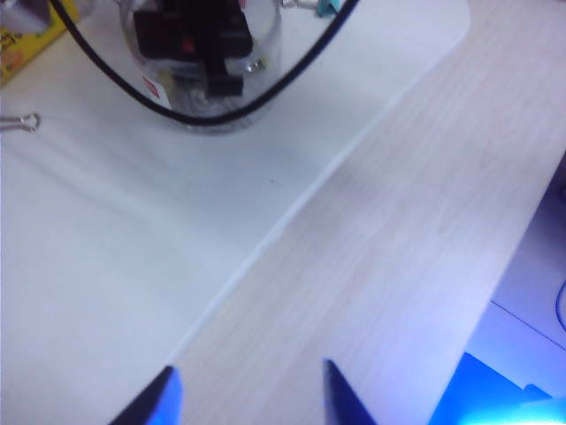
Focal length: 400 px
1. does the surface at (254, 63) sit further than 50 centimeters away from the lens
No
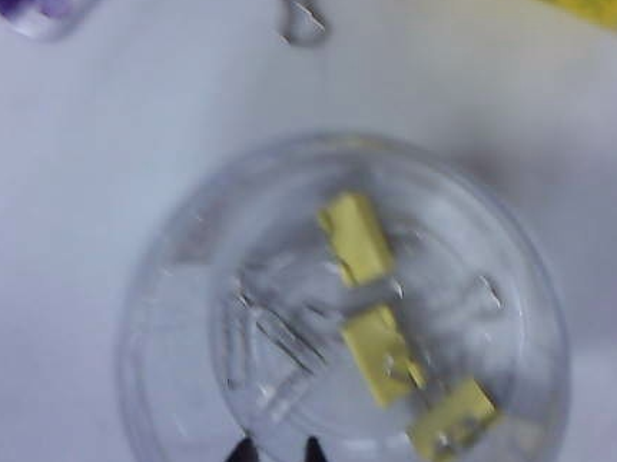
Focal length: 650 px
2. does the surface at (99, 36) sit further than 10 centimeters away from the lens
Yes
